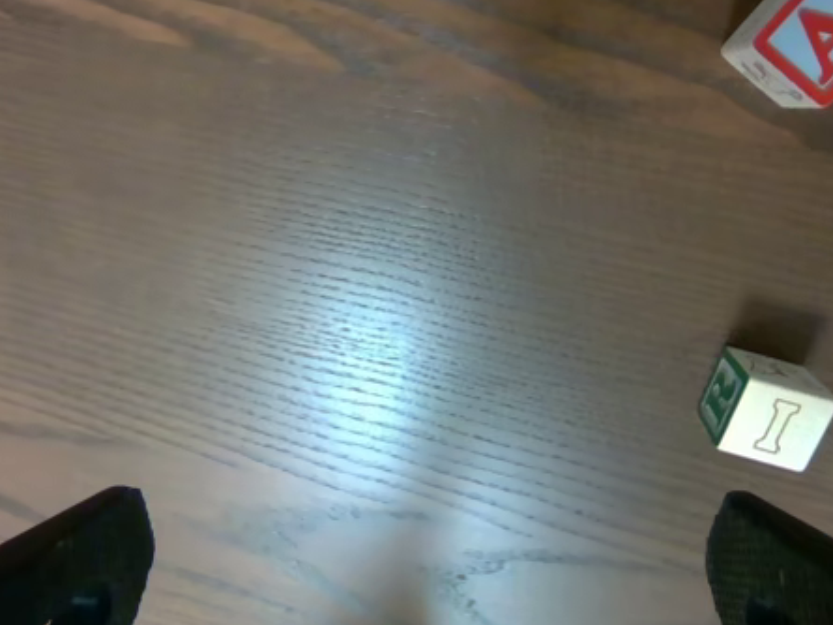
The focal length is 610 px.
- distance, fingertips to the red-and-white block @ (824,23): 0.175 metres.
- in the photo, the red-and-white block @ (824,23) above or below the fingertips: Above.
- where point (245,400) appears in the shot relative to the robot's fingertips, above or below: Above.
